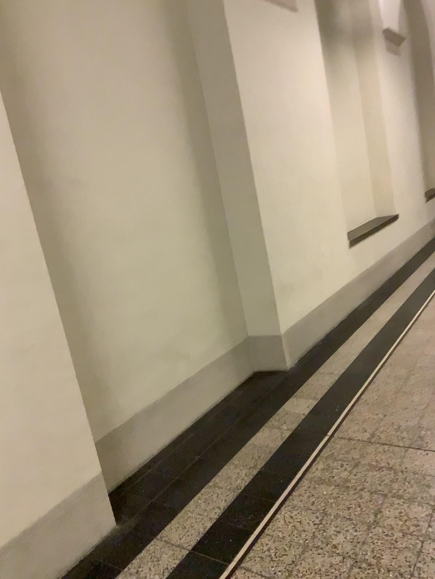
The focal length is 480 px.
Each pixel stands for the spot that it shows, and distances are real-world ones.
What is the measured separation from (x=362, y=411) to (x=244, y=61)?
2.58m

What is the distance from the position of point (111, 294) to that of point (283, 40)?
2744mm

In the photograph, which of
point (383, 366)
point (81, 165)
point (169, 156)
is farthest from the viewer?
point (383, 366)

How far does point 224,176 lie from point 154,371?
151 cm

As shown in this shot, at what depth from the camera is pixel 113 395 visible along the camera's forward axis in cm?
267

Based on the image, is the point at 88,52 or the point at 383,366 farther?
the point at 383,366

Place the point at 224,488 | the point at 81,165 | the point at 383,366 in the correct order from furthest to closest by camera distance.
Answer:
the point at 383,366 → the point at 81,165 → the point at 224,488

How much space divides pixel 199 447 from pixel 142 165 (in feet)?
5.66

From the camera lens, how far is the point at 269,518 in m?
2.11

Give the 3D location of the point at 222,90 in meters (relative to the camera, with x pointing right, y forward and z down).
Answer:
(0.04, 3.40, -1.36)

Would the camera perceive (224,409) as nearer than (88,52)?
No

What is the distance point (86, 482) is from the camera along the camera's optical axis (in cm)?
215

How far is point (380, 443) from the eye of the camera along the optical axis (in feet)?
8.24

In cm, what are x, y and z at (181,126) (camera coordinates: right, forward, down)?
(-24, 328, -107)

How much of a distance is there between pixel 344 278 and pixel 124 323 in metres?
2.78

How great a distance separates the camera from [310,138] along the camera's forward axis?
4.41 m

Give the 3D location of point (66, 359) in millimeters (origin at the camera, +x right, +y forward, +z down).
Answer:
(-653, 2088, 332)

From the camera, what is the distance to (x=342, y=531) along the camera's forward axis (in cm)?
196

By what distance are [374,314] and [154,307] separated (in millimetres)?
2534

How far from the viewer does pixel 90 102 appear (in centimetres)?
262

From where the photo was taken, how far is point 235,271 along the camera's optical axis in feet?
12.0

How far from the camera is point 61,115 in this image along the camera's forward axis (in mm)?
2453
